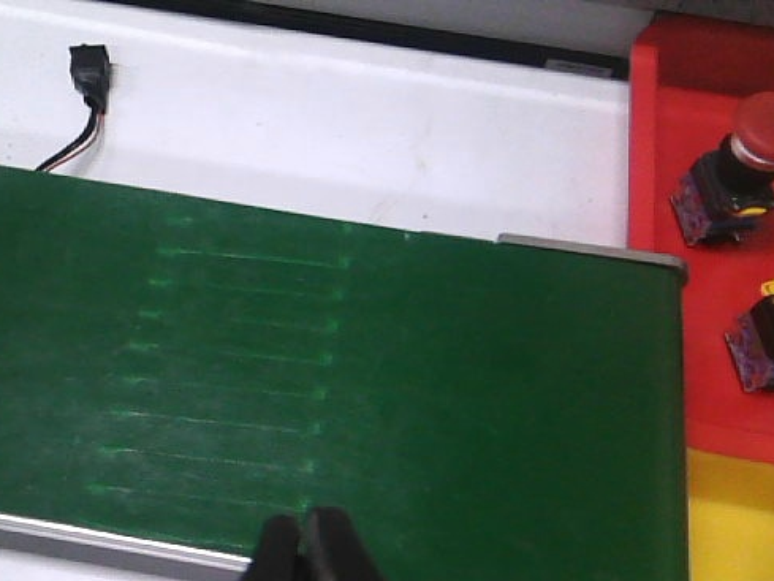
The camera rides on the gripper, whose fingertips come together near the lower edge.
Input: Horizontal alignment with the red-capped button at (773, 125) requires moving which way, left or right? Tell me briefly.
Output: The red-capped button at (773, 125)? right.
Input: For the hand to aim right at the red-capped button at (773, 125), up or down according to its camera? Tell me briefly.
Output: Should be up.
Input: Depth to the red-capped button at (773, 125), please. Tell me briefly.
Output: Roughly 34.2 cm.
